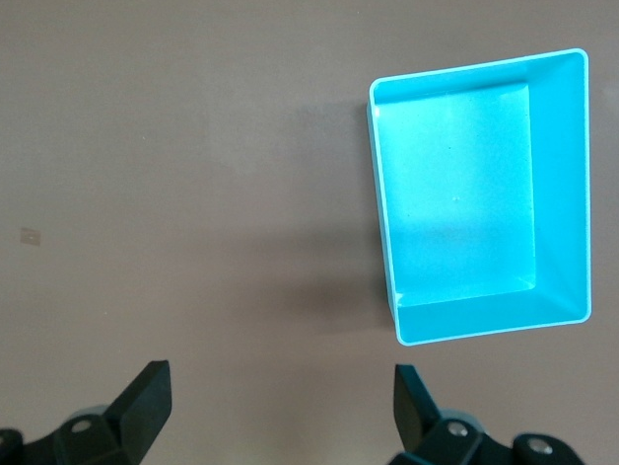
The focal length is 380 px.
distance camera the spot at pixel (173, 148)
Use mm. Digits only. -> 539
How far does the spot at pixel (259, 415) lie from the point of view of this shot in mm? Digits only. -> 606
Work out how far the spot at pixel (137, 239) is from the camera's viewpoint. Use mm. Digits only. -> 562
